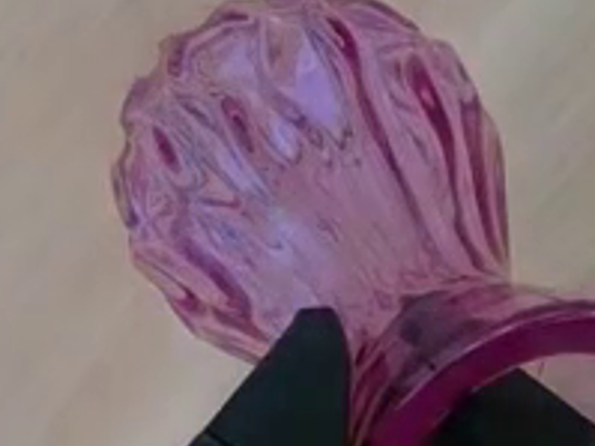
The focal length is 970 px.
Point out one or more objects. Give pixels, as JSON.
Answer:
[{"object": "small pink ribbed glass vase", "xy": [309, 178]}]

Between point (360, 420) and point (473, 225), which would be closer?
point (360, 420)

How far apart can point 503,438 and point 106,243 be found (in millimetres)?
139

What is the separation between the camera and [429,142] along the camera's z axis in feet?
0.398

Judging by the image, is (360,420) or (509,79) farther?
(509,79)

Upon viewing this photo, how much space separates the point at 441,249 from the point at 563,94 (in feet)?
0.410

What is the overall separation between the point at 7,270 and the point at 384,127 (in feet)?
0.340

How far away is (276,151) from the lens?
12.8 cm

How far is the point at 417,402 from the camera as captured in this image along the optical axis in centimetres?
8.7

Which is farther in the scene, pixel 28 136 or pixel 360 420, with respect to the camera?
pixel 28 136

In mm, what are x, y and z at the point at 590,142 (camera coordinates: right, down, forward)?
(71, -20, 232)

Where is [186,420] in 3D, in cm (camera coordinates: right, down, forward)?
(-2.5, 4.4, 22.0)

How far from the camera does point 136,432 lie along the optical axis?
217mm

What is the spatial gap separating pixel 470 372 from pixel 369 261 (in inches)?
1.23

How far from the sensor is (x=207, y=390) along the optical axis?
22.0 cm

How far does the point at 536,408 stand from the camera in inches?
3.18

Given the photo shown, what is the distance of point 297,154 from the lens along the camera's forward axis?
0.126m

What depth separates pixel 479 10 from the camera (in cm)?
21.2
